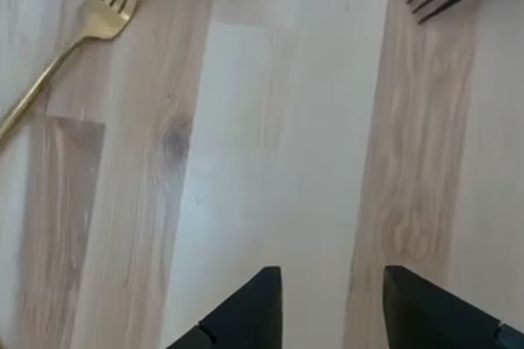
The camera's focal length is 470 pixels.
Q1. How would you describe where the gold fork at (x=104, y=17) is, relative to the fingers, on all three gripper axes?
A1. Head 105 millimeters to the left, 66 millimeters up and 157 millimeters forward.

